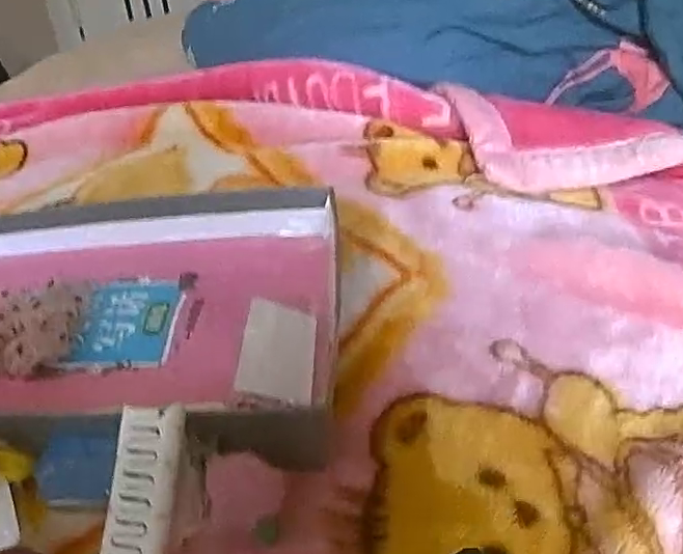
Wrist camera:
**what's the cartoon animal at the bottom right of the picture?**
it's a yellow-brown teddy bear printed on the fabric.

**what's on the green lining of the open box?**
the lining is actually pink, and there's a blue packet, a pale card and a bunched-up dotted thing on it.

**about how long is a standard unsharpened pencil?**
it's about 19 cm, or roughly seven and a half inches.

**In this image, which is closer: the white card seen at <278, 349> or the point seen at <527, 6>? Tell me briefly.**
The white card.

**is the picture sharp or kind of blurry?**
kind of blurry

**Work out how far pixel <375, 31> is from the camera's viewpoint. Use centimeters. Answer in a sentence.**
Its depth is about 62.2 cm.

**How far does the camera sit from the blue card seen at <83, 468> (centimeters)? Tell me briefly.**
Maybe 25.4 cm.

